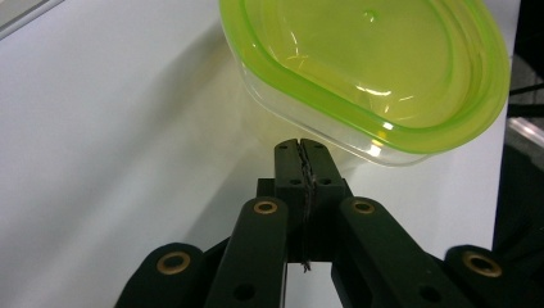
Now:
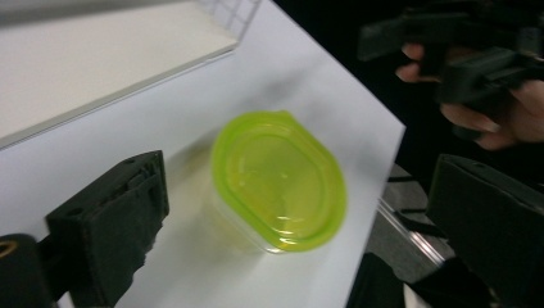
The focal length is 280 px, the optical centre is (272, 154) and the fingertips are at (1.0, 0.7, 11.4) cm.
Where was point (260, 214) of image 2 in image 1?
[344, 92]
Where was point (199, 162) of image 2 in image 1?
[222, 57]
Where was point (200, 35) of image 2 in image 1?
out of view
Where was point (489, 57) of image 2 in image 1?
out of view
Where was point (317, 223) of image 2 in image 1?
[449, 102]
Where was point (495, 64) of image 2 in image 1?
out of view
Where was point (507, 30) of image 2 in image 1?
out of view
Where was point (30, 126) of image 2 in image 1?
out of view
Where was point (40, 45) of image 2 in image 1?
out of view
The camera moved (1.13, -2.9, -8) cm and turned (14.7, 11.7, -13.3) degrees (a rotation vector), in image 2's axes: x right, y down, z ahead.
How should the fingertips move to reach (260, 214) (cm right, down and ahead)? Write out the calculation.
In image 1: (344, 92)
Lens distortion: small
Without the rotation = (344, 92) rotated by (-14.7, -11.7, 13.3) degrees = (288, 176)
Shift in y = 176 - 214 = -38 px
Pixels from centre = 176 - 154 = 22 px
Depth = (focal length * move down - pixels from centre * move ahead) / shift = (280 * (-2.9) - 22 * (-8)) / (-38) = (-812 - (-176)) / (-38) = -636 / (-38) = 16.7 cm
Right of the camera = (x - centre x) * depth / focal length = (260 - 272) * 16.7 / 280 = -0.7 cm
Down from the camera = (y - centre y) * depth / focal length = (214 - 154) * 16.7 / 280 = 3.6 cm
Offset = (right, down, depth) - fingertips = (-0.7, 3.6, 16.7) - (1.0, 0.7, 11.4) = (-1.7, 2.9, 5.3) cm
Is that point where the fingertips would close? no
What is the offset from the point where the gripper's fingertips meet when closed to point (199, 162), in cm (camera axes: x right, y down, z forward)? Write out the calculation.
In image 1: (222, 57)
Lens distortion: small
Without the rotation = (222, 57) rotated by (-14.7, -11.7, 13.3) degrees = (181, 114)
Shift in y = 114 - 162 = -48 px
Pixels from centre = 114 - 154 = -40 px
Depth = (focal length * move down - pixels from centre * move ahead) / shift = (280 * (-2.9) - (-40) * (-8)) / (-48) = (-812 - 320) / (-48) = -1132 / (-48) = 23.6 cm
Right of the camera = (x - centre x) * depth / focal length = (199 - 272) * 23.6 / 280 = -6.2 cm
Down from the camera = (y - centre y) * depth / focal length = (162 - 154) * 23.6 / 280 = 0.7 cm
Offset = (right, down, depth) - fingertips = (-6.2, 0.7, 23.6) - (1.0, 0.7, 11.4) = (-7.2, 0.0, 12.2) cm
Is that point where the fingertips would close? no
